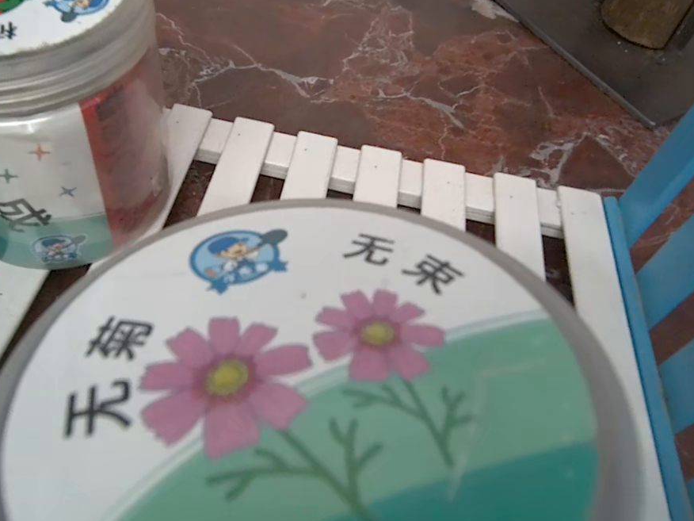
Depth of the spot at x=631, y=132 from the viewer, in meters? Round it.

0.32

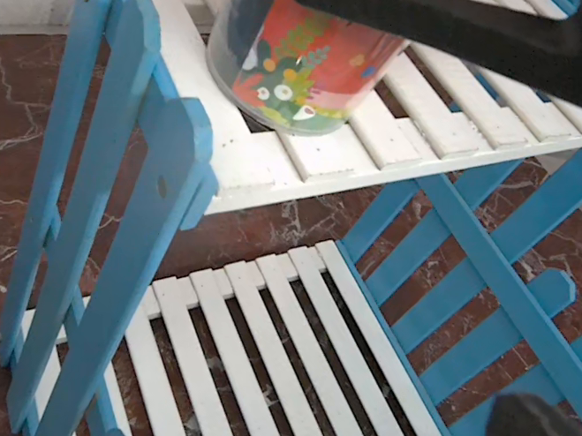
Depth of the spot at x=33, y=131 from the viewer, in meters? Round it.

0.48

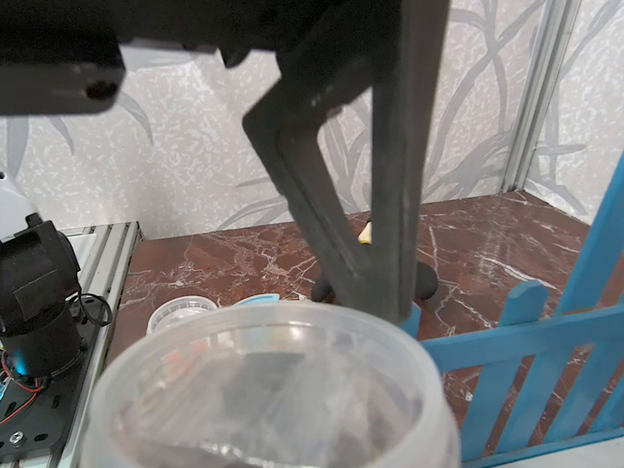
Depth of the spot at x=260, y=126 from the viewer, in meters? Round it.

0.12

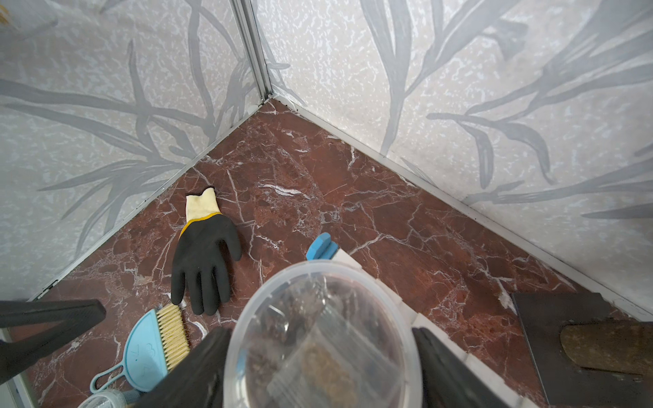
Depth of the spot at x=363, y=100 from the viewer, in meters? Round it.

0.49

